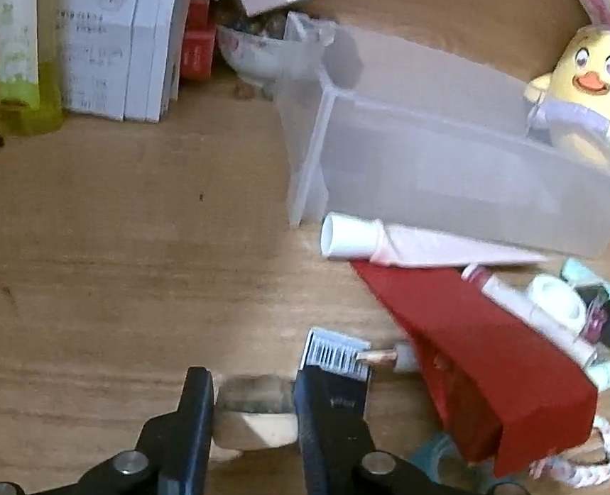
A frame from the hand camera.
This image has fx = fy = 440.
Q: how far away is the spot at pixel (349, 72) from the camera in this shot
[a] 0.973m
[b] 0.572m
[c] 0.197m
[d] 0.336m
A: d
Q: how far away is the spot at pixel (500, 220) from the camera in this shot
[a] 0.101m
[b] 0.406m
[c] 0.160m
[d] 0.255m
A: d
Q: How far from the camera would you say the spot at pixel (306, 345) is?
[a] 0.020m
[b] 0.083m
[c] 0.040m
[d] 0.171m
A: d
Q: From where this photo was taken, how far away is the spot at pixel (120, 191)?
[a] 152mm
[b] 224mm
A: b
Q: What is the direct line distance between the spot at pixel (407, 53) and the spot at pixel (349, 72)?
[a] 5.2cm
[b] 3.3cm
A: a
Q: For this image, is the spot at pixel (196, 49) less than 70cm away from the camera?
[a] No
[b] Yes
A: b
